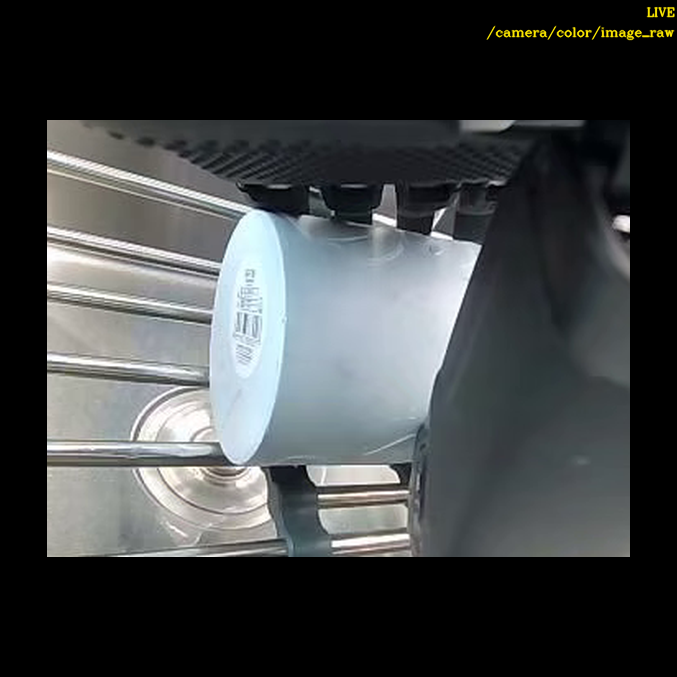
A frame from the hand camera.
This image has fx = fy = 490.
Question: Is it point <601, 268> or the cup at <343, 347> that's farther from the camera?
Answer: It's the cup at <343, 347>.

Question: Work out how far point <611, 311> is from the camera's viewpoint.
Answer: I'd estimate 4.5cm.

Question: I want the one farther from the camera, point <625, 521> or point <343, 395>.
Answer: I think point <343, 395>.

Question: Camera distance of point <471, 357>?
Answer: 6.4cm from the camera.

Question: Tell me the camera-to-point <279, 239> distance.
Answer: About 9.7cm.

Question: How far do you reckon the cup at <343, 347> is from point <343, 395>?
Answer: The distance is about 1.0cm.

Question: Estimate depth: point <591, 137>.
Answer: It's 4.8cm away.

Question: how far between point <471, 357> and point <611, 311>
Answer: Around 2.1cm, point to point.

